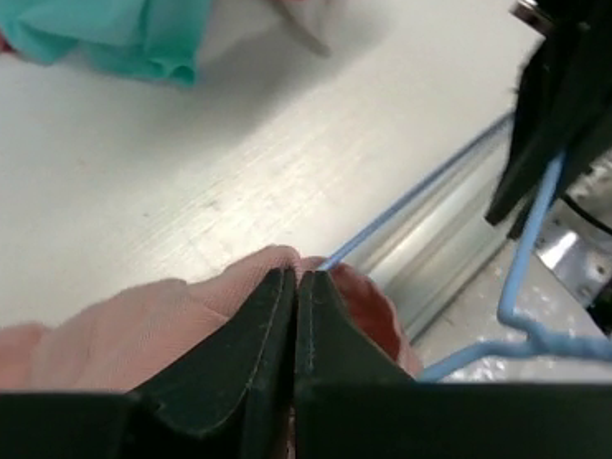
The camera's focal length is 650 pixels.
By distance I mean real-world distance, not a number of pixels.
<question>distance between the spot at (363, 169) and the spot at (419, 276)? Round it. Use a full sentence.</question>
<answer>The distance of the spot at (363, 169) from the spot at (419, 276) is about 11 centimeters.</answer>
<question>Tell me how far into the scene the spot at (178, 160) sits, measured from the camera. Round it. Use a full sentence.</question>
<answer>The camera sees the spot at (178, 160) at a depth of 54 centimeters.</answer>
<question>Need depth of the spot at (25, 243) from the camera. Round it. Use a full sentence.</question>
<answer>The distance from the camera to the spot at (25, 243) is 49 centimeters.</answer>
<question>Could you estimate how far the spot at (51, 89) is from the camera? Round it. Use a full sentence.</question>
<answer>Seen from the camera, the spot at (51, 89) lies at a depth of 53 centimeters.</answer>
<question>Estimate the distance that separates the spot at (51, 89) and the spot at (561, 35). Round it. Use a full sentence.</question>
<answer>The vector from the spot at (51, 89) to the spot at (561, 35) has a length of 42 centimeters.</answer>
<question>Compute the depth of the spot at (419, 276) in camera coordinates. Round it. Use a full sentence.</question>
<answer>From the viewpoint of this photo, the spot at (419, 276) is 56 centimeters away.</answer>
<question>What is the distance between the camera and the spot at (253, 387)? Round it. Use a full sentence.</question>
<answer>The camera sees the spot at (253, 387) at a depth of 8 centimeters.</answer>
<question>closest to cam between the spot at (363, 169) and the spot at (561, 35)? Use a full sentence.</question>
<answer>Comparing how far the spot at (363, 169) and the spot at (561, 35) are from the camera, the nearer is the spot at (561, 35).</answer>
